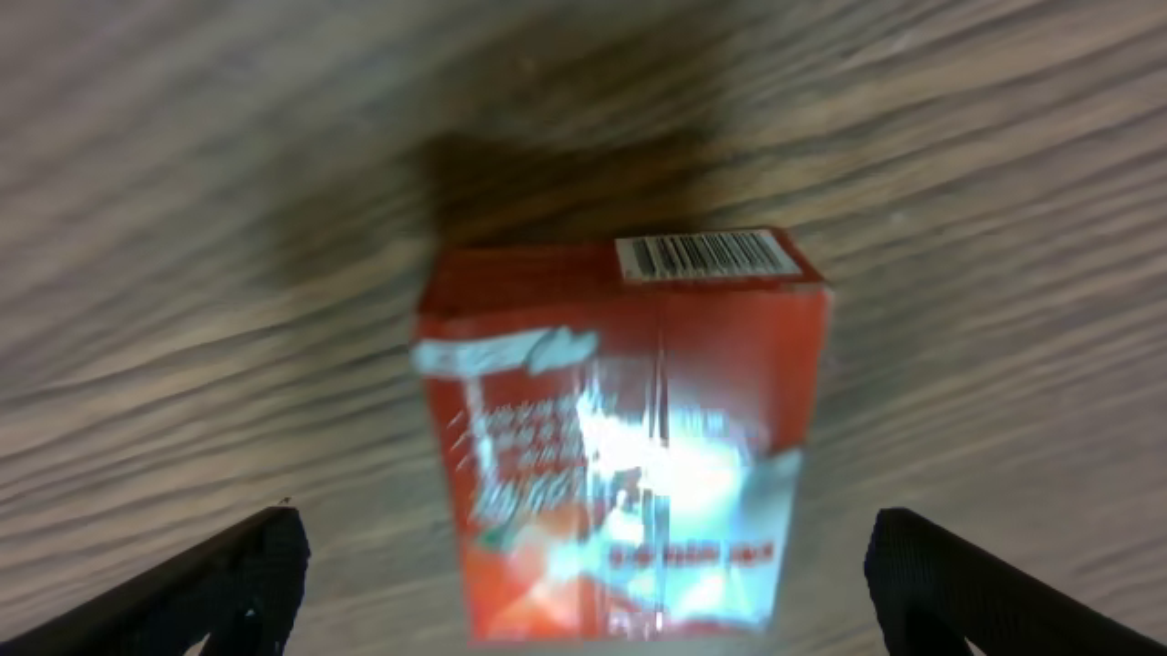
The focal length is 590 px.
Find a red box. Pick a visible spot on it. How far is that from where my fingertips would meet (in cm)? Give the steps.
Where the fingertips would meet: pixel (577, 542), depth ≈ 9.5 cm
Red box: pixel (617, 354), depth ≈ 9.9 cm
Ahead = object depth - fingertip depth = 9.9 - 9.5 = 0.4 cm
Right of the fingertips ≈ 0.7 cm
Down from the fingertips ≈ -3.0 cm
Distance = sqrt(ahead^2 + right^2 + down^2) = sqrt(0.4^2 + 0.7^2 + (-3.0)^2) = 3.1 cm
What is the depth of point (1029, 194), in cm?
12.4
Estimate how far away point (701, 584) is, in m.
0.123
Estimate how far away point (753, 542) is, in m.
0.120
